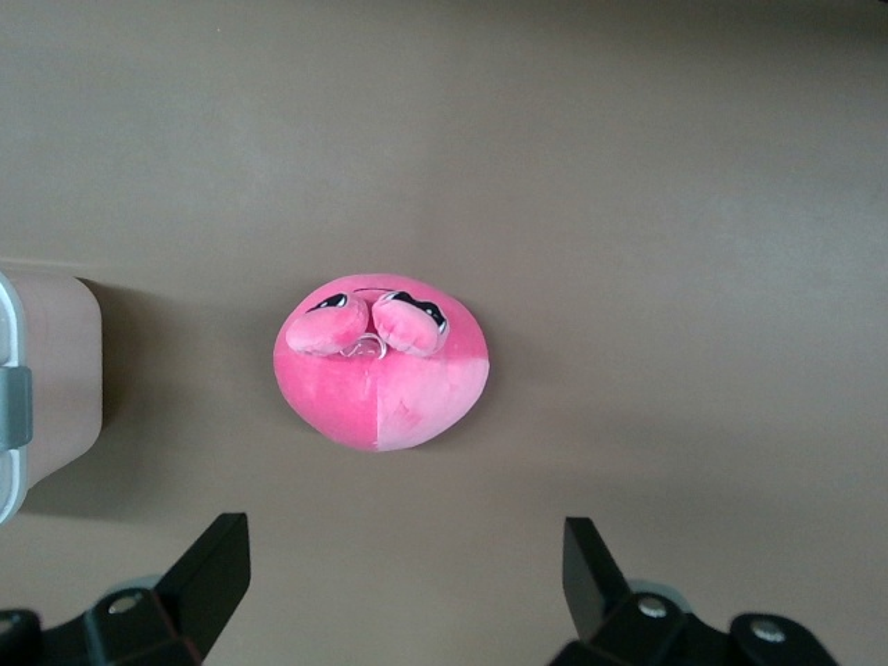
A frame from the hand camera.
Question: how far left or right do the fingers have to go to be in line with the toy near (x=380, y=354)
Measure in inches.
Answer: 1.5in left

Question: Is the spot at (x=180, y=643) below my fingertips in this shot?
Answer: yes

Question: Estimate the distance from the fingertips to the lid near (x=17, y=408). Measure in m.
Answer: 0.406m

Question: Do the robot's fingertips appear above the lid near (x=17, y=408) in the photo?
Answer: no

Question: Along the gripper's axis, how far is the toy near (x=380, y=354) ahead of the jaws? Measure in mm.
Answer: 251mm

